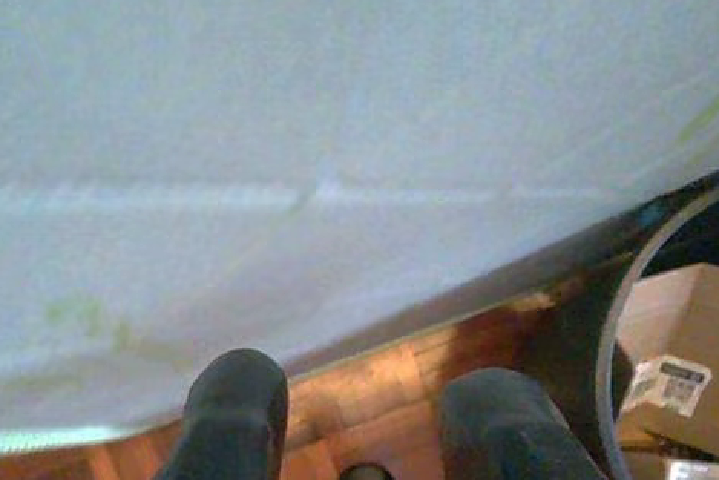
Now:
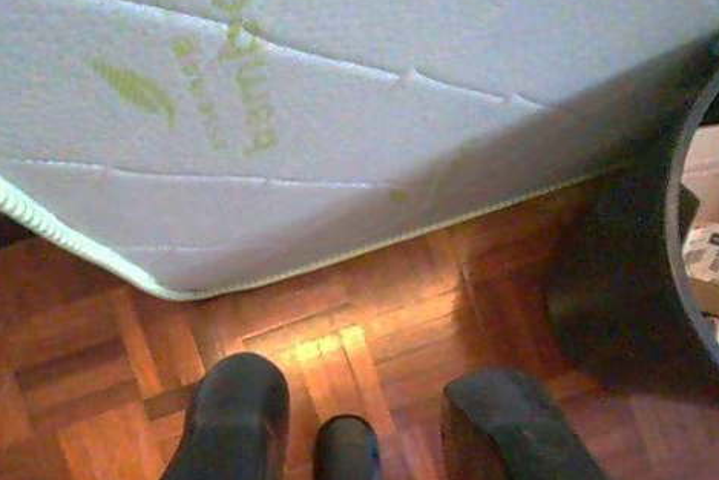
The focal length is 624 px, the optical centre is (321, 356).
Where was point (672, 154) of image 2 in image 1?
[602, 328]
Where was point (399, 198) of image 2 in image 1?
[348, 341]
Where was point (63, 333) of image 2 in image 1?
[30, 458]
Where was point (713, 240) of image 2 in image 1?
[664, 369]
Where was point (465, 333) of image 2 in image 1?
[429, 446]
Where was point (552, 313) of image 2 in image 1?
hidden
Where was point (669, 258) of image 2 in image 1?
[602, 436]
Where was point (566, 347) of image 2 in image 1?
hidden
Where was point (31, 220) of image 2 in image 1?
out of view
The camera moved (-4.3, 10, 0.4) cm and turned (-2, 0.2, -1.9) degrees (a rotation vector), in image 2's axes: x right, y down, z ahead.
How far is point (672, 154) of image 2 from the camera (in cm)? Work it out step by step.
In image 1: (602, 328)
Lens distortion: small
Corrected for the turn = (602, 328) rotated by (2, -0.2, 1.9) degrees = (601, 316)
Shift in y = 316 - 154 = 162 px
Pixels from centre = 316 - 356 = -40 px
Depth = (focal length * move down - pixels from centre * move ahead) / shift = (624 * 10 - (-40) * 0.4) / 162 = (6240 - (-16)) / 162 = 6256 / 162 = 38.6 cm
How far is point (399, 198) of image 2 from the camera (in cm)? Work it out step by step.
In image 1: (348, 341)
Lens distortion: small
Corrected for the turn = (348, 341) rotated by (2, -0.2, 1.9) degrees = (347, 320)
Shift in y = 320 - 198 = 122 px
Pixels from centre = 320 - 356 = -36 px
Depth = (focal length * move down - pixels from centre * move ahead) / shift = (624 * 10 - (-36) * 0.4) / 122 = (6240 - (-14.4)) / 122 = 6254.4 / 122 = 51.3 cm
